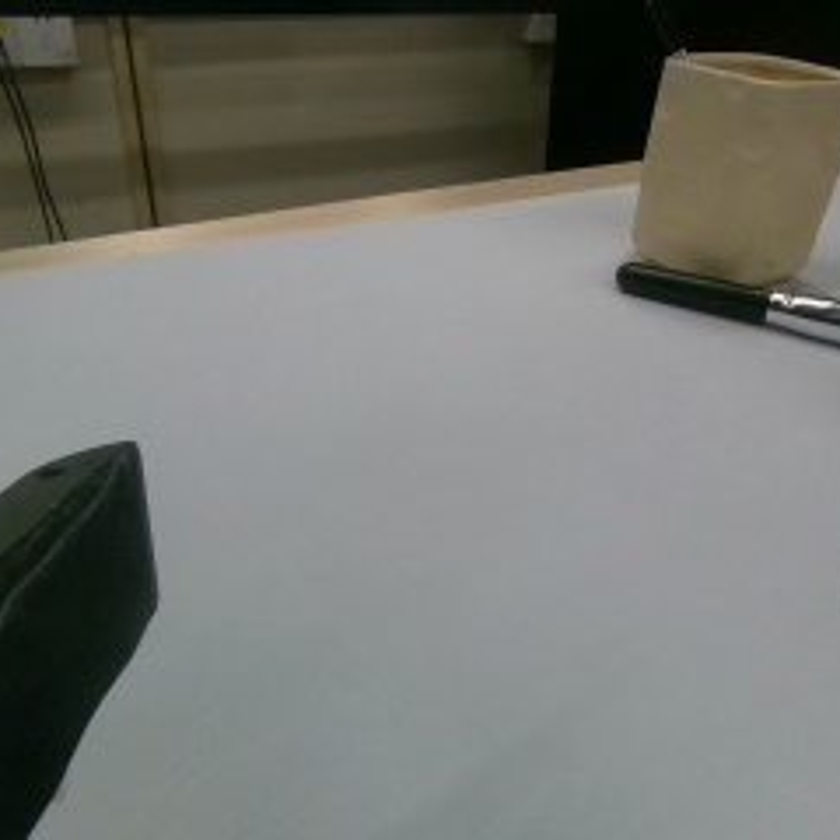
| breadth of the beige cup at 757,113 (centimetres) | 9.5 |
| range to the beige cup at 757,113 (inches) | 14.1 |
